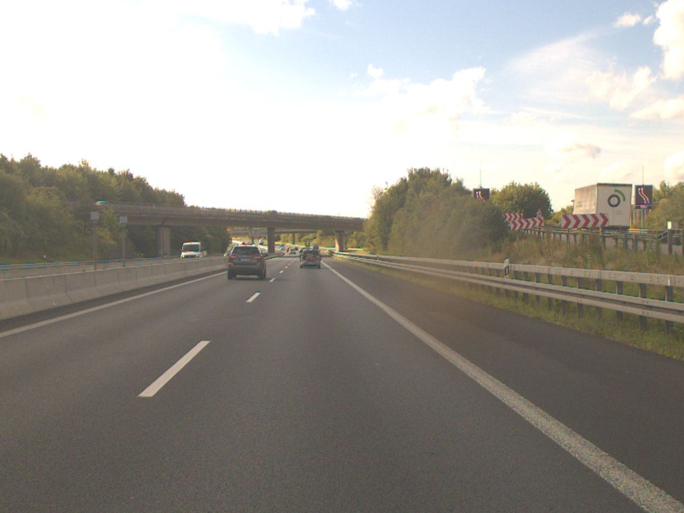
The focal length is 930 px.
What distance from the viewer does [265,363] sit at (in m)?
12.5

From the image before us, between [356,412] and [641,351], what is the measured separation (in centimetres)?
725

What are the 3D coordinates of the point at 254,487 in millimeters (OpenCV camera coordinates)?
(-565, 1424, 6038)

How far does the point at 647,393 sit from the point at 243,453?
517 cm

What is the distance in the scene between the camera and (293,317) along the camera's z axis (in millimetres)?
21233

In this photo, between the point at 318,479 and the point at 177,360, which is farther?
the point at 177,360

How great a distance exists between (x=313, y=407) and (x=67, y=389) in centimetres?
281

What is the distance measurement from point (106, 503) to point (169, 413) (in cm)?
305

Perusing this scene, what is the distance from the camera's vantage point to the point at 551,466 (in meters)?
6.75

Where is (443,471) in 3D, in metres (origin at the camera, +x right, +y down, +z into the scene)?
(0.72, 1.44, 6.58)

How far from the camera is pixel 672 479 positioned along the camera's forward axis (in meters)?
6.37

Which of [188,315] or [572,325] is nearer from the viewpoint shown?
[572,325]

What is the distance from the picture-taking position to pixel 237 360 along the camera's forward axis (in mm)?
12855

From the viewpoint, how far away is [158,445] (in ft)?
23.6

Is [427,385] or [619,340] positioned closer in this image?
[427,385]

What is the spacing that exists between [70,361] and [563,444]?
294 inches

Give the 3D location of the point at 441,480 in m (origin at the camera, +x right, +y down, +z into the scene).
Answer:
(0.66, 1.42, 6.22)

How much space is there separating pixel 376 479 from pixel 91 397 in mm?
4444

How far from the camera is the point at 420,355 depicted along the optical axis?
13574 mm

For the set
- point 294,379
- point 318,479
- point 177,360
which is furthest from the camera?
point 177,360

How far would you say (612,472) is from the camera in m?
6.52

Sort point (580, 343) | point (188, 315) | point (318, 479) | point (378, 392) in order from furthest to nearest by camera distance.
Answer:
point (188, 315), point (580, 343), point (378, 392), point (318, 479)

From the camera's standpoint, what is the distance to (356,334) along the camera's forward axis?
17.1 metres
